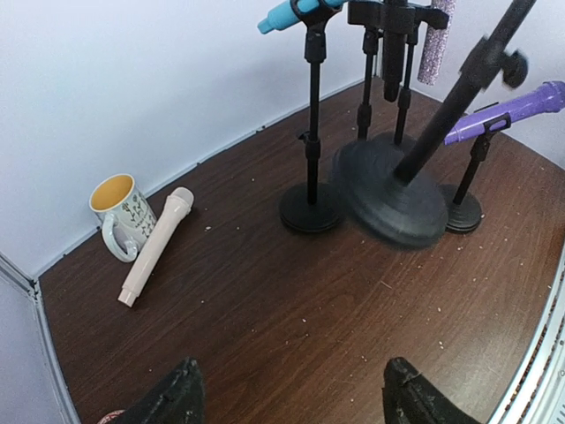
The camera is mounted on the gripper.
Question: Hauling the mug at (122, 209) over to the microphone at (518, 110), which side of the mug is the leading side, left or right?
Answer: Right.

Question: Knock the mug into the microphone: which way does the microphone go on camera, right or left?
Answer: Right.

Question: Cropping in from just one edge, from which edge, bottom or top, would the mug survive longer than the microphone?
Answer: Top.

